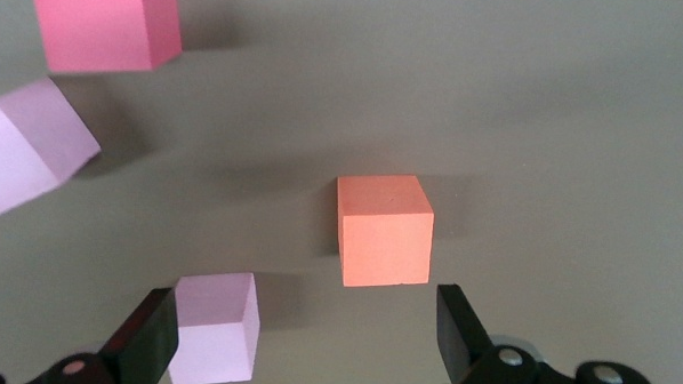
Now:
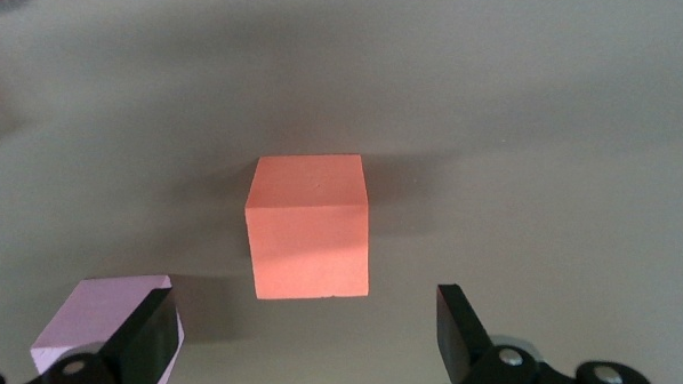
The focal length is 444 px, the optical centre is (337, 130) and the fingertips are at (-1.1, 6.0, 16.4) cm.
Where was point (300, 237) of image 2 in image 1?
[382, 237]
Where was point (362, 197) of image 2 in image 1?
[427, 207]
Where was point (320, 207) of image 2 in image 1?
[398, 215]
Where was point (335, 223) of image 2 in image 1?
[408, 227]
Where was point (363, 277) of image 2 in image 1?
[426, 268]
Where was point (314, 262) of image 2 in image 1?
[390, 257]
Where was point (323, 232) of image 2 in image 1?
[399, 234]
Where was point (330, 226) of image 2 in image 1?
[405, 229]
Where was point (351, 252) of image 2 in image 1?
[418, 248]
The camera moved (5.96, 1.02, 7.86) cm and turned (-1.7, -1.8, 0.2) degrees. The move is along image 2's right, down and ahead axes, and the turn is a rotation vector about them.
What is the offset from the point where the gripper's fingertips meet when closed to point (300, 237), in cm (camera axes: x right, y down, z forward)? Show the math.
Match in image 1: (382, 237)
Lens distortion: small
Without the rotation = (382, 237) rotated by (1.7, 1.8, -0.2) degrees = (396, 223)
Shift in x = 396 - 300 = 96 px
Pixels from centre = 396 - 337 = 59 px
Depth = (focal length * move right - pixels from centre * move ahead) / shift = (444 * 5.96 - 59 * 7.86) / 96 = (2646.24 - 463.74) / 96 = 2182.5 / 96 = 22.7 cm
Right of the camera = (x - centre x) * depth / focal length = (300 - 337) * 22.7 / 444 = -1.9 cm
Down from the camera = (y - centre y) * depth / focal length = (237 - 130) * 22.7 / 444 = 5.5 cm
Offset = (right, down, depth) - fingertips = (-1.9, 5.5, 22.7) - (-1.1, 6.0, 16.4) = (-0.8, -0.5, 6.3) cm
Between the fingers? no
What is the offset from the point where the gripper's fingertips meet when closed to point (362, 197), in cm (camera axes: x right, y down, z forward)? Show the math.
Match in image 1: (427, 207)
Lens distortion: small
Without the rotation = (427, 207) rotated by (1.7, 1.8, -0.2) degrees = (441, 194)
Shift in x = 441 - 362 = 79 px
Pixels from centre = 441 - 337 = 104 px
Depth = (focal length * move right - pixels from centre * move ahead) / shift = (444 * 5.96 - 104 * 7.86) / 79 = (2646.24 - 817.44) / 79 = 1828.8 / 79 = 23.1 cm
Right of the camera = (x - centre x) * depth / focal length = (362 - 337) * 23.1 / 444 = 1.3 cm
Down from the camera = (y - centre y) * depth / focal length = (197 - 130) * 23.1 / 444 = 3.5 cm
Offset = (right, down, depth) - fingertips = (1.3, 3.5, 23.1) - (-1.1, 6.0, 16.4) = (2.4, -2.5, 6.7) cm
Between the fingers? no
